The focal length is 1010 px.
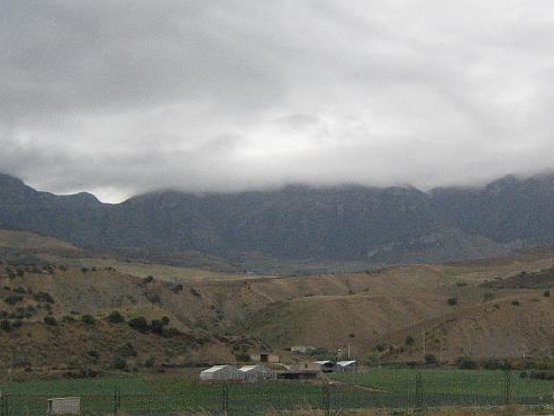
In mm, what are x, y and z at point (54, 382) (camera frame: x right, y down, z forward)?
(-10997, 8690, 51500)

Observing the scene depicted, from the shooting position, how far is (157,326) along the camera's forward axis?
236ft

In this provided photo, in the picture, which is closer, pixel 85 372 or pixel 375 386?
pixel 375 386

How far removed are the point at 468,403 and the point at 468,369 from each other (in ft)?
108

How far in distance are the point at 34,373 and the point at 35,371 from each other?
0.97m

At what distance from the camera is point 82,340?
65167 millimetres

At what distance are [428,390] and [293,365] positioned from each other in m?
25.6

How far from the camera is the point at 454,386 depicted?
4550 cm

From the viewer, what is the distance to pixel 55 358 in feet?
202

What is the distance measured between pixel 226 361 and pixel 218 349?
354cm

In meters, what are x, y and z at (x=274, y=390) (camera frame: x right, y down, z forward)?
(-0.07, 8.00, 44.57)

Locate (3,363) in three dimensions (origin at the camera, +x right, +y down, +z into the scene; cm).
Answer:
(-1546, 886, 5919)

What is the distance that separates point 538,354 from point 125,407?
50.4 metres

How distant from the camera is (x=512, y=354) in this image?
258 feet

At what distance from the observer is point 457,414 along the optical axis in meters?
26.1

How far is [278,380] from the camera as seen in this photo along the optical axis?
5501cm

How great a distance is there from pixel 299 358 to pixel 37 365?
77.3 ft

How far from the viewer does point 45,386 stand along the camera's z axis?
48373 millimetres

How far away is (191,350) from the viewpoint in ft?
231
